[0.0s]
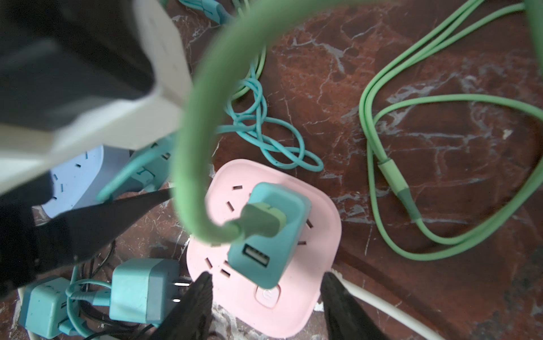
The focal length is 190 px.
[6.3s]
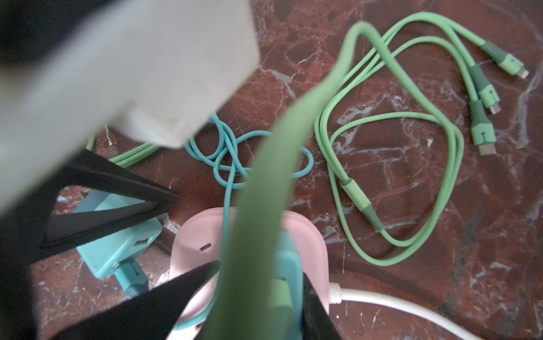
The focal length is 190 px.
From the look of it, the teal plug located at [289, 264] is 7 centimeters from the camera.
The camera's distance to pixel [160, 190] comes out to 11 centimeters.
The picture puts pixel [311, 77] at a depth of 16 centimeters.
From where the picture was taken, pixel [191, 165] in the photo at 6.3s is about 15 centimeters away.
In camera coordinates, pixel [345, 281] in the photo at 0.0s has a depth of 13 centimeters.
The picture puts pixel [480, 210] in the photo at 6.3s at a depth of 15 centimeters.
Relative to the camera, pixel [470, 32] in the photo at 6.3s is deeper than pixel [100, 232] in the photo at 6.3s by 5 centimeters.
